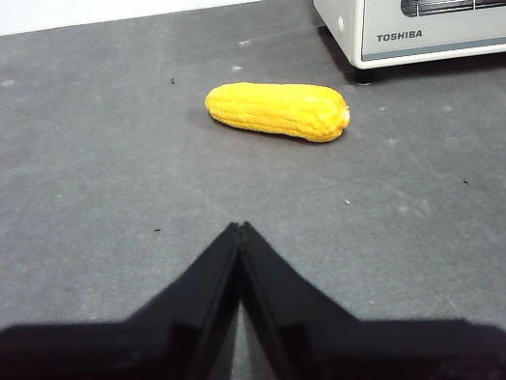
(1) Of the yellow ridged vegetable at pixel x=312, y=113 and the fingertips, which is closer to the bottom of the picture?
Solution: The fingertips.
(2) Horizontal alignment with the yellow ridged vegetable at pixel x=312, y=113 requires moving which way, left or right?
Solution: Right.
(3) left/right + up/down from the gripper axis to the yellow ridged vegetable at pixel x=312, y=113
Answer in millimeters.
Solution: Right by 57 millimetres; down by 25 millimetres.
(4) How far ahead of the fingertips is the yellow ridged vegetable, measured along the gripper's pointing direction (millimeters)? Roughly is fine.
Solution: 232 millimetres.
